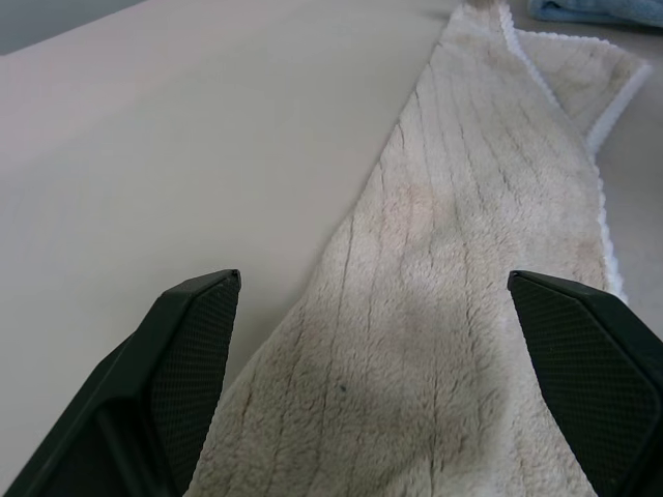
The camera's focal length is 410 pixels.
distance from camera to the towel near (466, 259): 15.4cm
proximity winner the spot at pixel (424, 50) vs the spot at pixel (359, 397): the spot at pixel (359, 397)
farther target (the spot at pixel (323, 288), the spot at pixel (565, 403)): the spot at pixel (323, 288)
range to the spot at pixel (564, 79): 28.4cm
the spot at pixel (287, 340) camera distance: 13.0cm
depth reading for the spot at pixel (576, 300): 7.7cm
